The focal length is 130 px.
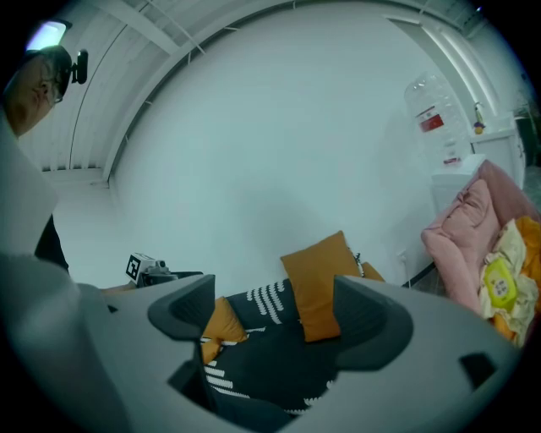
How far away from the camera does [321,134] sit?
60.1 cm

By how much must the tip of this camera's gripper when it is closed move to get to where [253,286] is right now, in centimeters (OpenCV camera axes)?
(-12.2, 47.5, 76.7)

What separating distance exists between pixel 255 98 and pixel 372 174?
32.49 inches

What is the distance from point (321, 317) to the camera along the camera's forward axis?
1.674ft

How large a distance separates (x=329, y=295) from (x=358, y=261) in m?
0.316

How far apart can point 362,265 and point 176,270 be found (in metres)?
1.592

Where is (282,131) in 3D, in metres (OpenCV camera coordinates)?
(0.069, -0.470, 0.639)

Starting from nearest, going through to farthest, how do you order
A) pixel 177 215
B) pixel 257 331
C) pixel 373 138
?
pixel 373 138, pixel 257 331, pixel 177 215

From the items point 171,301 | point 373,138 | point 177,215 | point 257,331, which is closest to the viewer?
point 171,301

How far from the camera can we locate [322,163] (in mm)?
632

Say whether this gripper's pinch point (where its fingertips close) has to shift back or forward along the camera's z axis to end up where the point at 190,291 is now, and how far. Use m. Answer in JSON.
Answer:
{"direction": "back", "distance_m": 0.052}

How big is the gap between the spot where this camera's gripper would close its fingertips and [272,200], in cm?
63.6

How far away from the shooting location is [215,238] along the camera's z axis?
86.2cm

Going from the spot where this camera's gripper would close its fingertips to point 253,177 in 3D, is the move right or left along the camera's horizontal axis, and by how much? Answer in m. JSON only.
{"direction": "left", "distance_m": 0.094}

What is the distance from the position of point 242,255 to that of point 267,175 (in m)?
0.551

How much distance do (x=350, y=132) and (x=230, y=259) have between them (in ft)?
3.624

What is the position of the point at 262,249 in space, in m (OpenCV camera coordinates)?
(-0.051, 0.216, 0.798)

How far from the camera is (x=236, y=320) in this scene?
2.544 ft

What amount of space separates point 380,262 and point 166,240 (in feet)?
5.717

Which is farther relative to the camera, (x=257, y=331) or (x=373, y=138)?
(x=257, y=331)

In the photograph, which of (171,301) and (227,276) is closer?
(171,301)

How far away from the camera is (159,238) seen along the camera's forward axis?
1.037 meters

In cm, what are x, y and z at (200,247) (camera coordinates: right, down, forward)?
(-54.6, 25.2, 91.2)

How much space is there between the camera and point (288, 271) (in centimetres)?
70.0

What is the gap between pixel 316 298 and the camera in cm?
55.5

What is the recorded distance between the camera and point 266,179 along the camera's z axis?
2.334ft
